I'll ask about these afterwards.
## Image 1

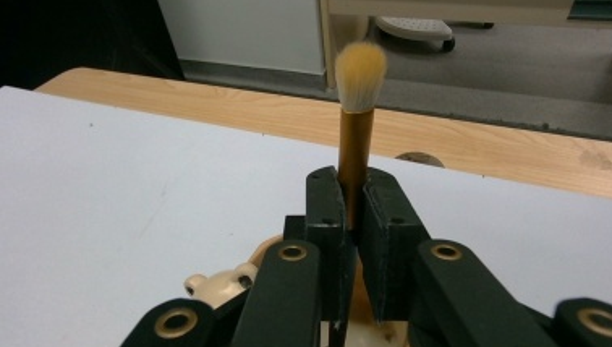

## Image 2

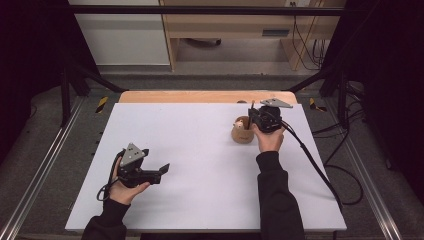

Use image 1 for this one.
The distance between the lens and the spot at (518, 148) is 31.9 cm.
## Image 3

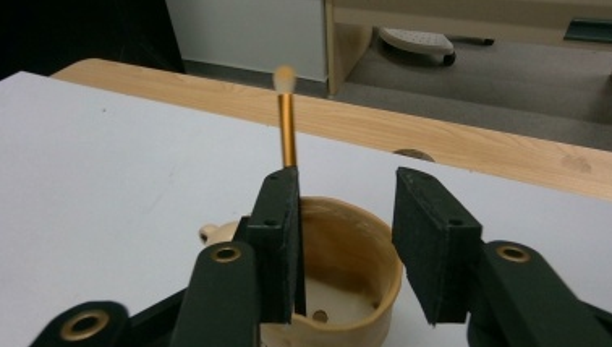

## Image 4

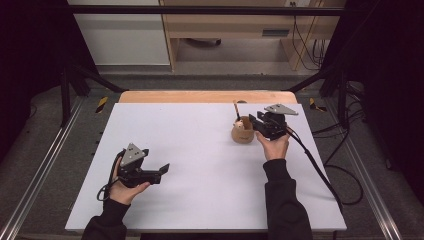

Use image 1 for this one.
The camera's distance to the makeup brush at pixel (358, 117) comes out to 8.8 cm.
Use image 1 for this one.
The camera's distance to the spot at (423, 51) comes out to 169.6 cm.
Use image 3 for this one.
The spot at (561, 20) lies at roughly 104.3 cm from the camera.
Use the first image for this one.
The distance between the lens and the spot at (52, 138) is 38.6 cm.
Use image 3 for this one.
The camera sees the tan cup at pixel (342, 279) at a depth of 22.4 cm.
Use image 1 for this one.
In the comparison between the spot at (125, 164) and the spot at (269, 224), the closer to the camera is the spot at (269, 224).
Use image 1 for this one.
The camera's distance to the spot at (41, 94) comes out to 46.3 cm.
